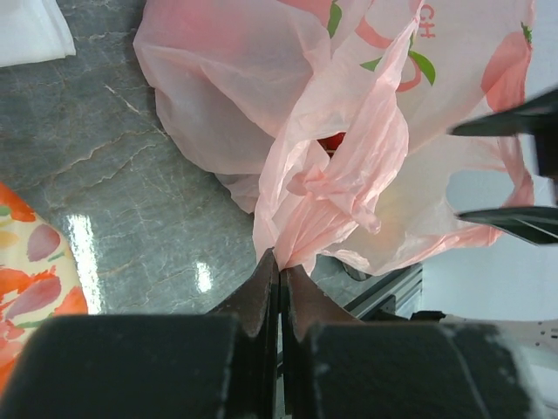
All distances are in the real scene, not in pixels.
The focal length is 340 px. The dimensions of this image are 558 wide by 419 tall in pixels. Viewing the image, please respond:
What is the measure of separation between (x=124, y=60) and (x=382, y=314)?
0.647 metres

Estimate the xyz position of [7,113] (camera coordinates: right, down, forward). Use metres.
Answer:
(-0.183, -0.064, 0.224)

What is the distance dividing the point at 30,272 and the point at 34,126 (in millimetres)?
104

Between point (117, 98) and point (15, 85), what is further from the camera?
point (117, 98)

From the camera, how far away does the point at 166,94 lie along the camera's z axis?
0.931ft

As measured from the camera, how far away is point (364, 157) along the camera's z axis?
0.425ft

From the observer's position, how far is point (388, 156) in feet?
0.436

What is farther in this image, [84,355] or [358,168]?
[358,168]

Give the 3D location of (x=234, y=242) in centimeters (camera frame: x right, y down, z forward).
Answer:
(-5.6, 3.6, 39.2)

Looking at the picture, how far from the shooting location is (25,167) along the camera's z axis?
0.768 feet

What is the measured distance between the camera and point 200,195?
1.150ft

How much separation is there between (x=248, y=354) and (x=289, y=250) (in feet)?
0.256

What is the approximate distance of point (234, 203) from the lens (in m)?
0.386

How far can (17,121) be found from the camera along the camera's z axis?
229 millimetres

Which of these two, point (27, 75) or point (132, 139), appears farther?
point (132, 139)

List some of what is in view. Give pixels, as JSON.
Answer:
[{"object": "bag", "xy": [349, 131]}]

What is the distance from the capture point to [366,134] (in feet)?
0.430

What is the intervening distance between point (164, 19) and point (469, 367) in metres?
0.301
